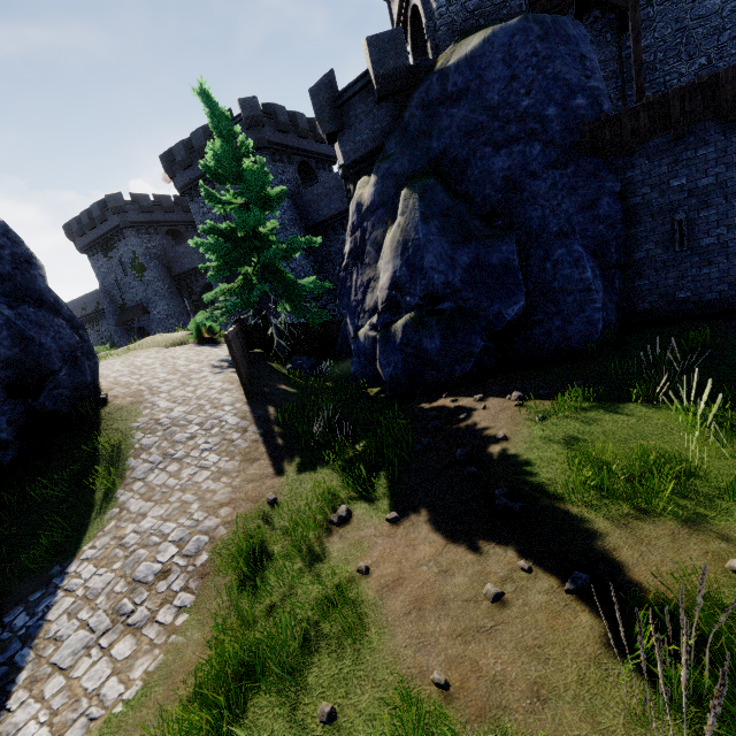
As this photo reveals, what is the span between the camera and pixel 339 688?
357 centimetres

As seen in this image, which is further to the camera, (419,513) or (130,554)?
(130,554)

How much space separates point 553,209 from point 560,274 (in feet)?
6.10

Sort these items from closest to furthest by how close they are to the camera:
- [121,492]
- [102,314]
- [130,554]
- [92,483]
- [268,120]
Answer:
1. [130,554]
2. [121,492]
3. [92,483]
4. [268,120]
5. [102,314]

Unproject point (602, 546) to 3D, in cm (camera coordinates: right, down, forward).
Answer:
(262, 200, 412)

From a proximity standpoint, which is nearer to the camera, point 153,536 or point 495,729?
point 495,729

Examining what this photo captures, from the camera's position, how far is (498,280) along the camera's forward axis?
10.2 meters

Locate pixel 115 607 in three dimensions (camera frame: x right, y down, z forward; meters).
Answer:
(-3.60, 3.42, 5.25)

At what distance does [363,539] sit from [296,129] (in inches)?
1335

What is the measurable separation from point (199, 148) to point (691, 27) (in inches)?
1182

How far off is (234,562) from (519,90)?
13.8m

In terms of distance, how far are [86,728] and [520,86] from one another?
15697 millimetres

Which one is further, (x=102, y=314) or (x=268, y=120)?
(x=102, y=314)

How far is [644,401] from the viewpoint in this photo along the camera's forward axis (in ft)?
22.0

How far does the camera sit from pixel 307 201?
29.3m

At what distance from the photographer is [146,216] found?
129ft

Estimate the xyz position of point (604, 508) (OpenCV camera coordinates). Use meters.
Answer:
(2.94, 1.75, 4.58)

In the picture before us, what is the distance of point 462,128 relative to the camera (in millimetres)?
11633

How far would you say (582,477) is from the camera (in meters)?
5.07

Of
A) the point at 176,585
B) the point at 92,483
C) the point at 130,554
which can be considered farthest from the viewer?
the point at 92,483

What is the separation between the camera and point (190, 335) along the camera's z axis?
19.5 m

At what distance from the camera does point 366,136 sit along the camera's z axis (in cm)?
1519

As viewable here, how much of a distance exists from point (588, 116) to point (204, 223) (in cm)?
3118
